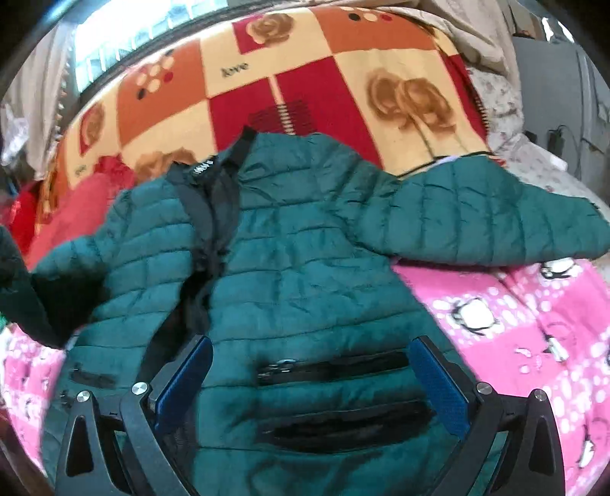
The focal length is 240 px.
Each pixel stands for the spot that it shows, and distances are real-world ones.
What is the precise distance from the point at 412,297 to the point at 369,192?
17.5cm

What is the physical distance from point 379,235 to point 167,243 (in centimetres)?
28.4

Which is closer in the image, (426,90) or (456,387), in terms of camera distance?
(456,387)

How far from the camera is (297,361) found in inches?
6.43

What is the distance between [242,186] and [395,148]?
0.267 metres

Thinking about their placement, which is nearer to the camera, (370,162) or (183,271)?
(183,271)

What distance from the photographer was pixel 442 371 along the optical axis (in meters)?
0.076

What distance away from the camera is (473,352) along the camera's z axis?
0.546 ft

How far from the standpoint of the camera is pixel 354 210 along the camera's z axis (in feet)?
0.980

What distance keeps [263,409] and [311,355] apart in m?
0.054

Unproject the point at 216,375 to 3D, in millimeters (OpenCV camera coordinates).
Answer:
(-68, 80, 156)

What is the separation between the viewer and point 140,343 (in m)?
0.190

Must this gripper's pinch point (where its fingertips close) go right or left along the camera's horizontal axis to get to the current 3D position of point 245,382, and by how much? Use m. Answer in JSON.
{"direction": "left", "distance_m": 0.045}

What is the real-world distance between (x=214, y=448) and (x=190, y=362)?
0.080 m

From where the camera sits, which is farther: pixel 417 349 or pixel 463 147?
pixel 463 147

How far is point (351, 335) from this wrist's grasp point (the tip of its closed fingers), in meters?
0.062

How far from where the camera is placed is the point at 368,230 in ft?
0.890

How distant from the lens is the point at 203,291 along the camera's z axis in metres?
0.239

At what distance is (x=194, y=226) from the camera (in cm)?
30.0

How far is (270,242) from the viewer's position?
286 mm

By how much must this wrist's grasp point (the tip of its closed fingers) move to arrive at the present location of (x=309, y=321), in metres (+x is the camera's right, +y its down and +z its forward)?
(0.001, 0.007, 0.065)

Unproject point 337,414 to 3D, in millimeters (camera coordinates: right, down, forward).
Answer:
(19, 92, 129)

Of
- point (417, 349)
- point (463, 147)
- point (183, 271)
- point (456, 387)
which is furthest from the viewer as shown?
point (463, 147)

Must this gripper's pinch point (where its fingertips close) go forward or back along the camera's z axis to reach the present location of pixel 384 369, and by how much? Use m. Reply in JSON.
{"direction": "forward", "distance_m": 0.023}

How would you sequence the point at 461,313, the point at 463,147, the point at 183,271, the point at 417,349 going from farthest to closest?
the point at 463,147 > the point at 183,271 > the point at 461,313 > the point at 417,349

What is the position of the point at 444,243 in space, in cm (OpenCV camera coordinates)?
(15.2, -2.9, 22.7)

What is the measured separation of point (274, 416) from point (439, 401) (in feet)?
0.341
